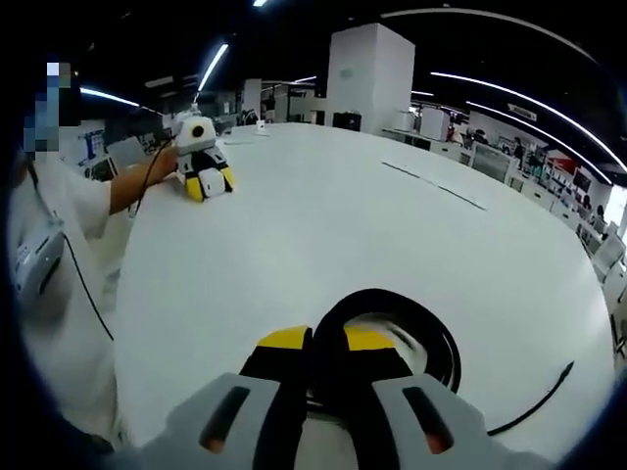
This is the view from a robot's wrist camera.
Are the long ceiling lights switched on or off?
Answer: Switched on
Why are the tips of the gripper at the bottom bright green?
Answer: They aren't green; they're yellow.
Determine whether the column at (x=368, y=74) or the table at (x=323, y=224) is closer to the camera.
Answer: The table, by the look of it.
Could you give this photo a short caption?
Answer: Robot gripper reaching over a white table in an office
